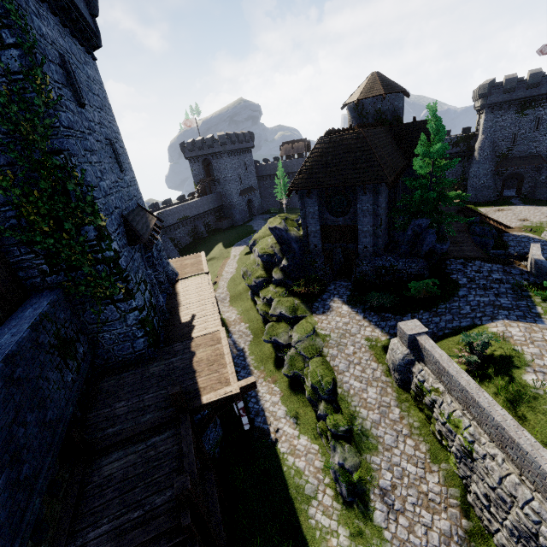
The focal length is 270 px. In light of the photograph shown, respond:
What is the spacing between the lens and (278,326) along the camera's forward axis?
63.3ft

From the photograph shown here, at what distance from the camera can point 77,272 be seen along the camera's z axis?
32.7 ft

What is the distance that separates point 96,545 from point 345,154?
20.9m

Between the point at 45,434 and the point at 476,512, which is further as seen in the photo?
the point at 476,512

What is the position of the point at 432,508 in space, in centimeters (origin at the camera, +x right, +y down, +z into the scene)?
(588, 869, 1009)

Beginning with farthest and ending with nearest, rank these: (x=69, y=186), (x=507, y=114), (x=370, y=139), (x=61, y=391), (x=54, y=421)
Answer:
1. (x=507, y=114)
2. (x=370, y=139)
3. (x=69, y=186)
4. (x=61, y=391)
5. (x=54, y=421)

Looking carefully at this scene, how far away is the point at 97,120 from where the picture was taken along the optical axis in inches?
485

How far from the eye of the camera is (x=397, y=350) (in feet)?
44.6

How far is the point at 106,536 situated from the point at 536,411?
1305 centimetres

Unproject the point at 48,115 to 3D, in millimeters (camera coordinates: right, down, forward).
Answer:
(-6793, -4757, 8250)

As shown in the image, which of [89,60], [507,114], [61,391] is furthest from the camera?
[507,114]

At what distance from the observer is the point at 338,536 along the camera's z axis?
400 inches

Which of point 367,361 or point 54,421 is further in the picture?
point 367,361

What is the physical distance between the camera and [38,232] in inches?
354

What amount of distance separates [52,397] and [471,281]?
20.2 metres

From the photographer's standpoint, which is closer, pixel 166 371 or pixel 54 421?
pixel 54 421

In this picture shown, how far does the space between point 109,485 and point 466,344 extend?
545 inches

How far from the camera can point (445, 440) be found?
1090cm

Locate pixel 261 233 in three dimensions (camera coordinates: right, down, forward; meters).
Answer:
(-1.29, -4.45, 30.59)

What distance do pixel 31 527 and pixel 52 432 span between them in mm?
1958

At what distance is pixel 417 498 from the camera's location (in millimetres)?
10383

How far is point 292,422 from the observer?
14484 mm

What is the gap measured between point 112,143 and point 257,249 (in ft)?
48.2
